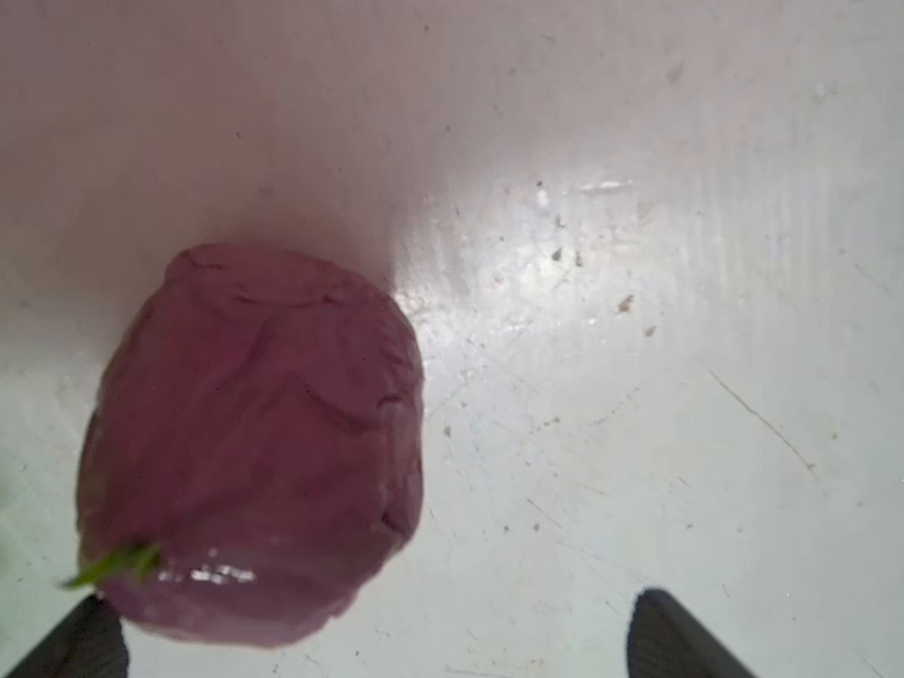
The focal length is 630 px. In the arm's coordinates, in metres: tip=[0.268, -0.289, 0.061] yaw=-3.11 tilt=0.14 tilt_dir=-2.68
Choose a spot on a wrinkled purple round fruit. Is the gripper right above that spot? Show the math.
Wrinkled purple round fruit: at (248, 495)
Where the gripper would land: (342, 426)
Offset right in the image ≈ -0.016 m
Offset up in the image ≈ 0.025 m (as if seen from straight overhead; perspective puts the point's pixel below the landing spot)
Image right, in the arm's axes = (cos(yaw), sin(yaw)) = (cos(-3.11), sin(-3.11)) = (-1.000, -0.032)
Image up, in the arm's axes = (-sin(yaw), cos(yaw)) = (0.032, -1.000)
Move = offset right × image right + offset up × image up = -0.016 × (-1.000, -0.032) + 0.025 × (0.032, -1.000) = (0.017, -0.024) m
Goal = tip + move = (0.268, -0.289) + (0.017, -0.024) = (0.285, -0.313) m
Length of the move = √(0.017² + (-0.024)²) = 0.029 m
Lined up (within 0.02 m)? 0.029 ≥ 0.02, so no
